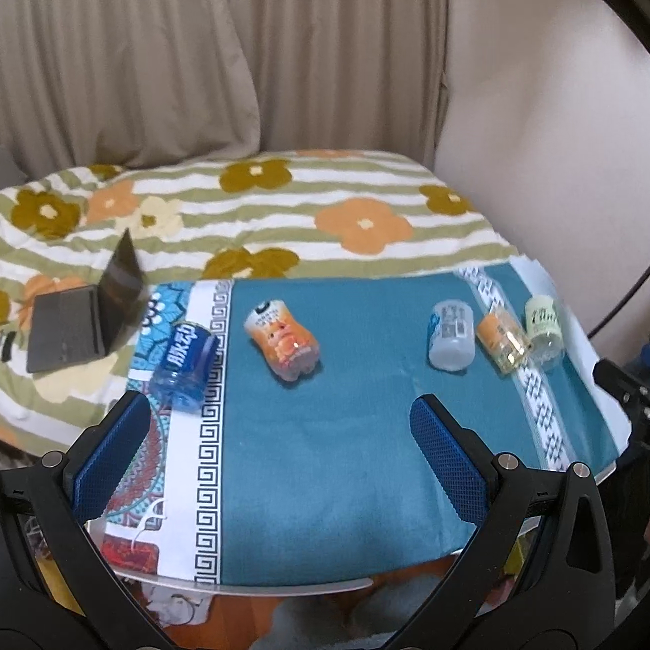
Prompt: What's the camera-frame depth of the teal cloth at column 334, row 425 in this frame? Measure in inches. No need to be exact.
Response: 12

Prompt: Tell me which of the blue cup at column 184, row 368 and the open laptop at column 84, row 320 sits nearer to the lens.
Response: blue cup

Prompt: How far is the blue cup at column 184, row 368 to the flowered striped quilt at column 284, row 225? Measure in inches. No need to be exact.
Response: 25

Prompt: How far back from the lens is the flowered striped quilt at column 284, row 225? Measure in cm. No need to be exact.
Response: 86

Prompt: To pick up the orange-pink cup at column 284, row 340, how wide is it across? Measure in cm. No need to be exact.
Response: 5

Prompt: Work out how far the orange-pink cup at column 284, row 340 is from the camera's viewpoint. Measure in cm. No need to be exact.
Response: 33

